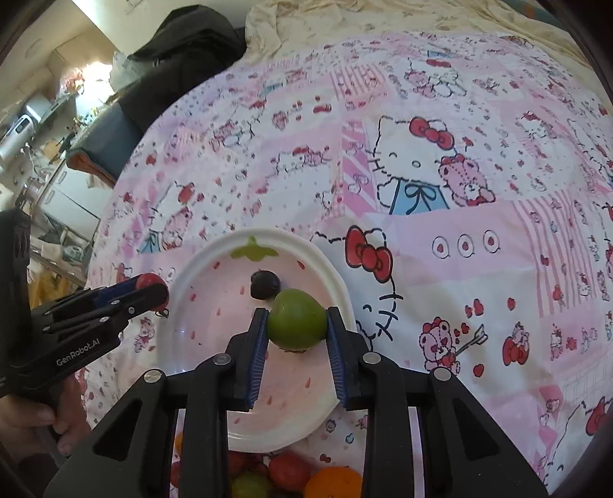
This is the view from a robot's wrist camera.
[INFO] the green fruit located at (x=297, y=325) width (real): 29 millimeters
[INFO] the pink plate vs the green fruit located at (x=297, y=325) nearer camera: the green fruit
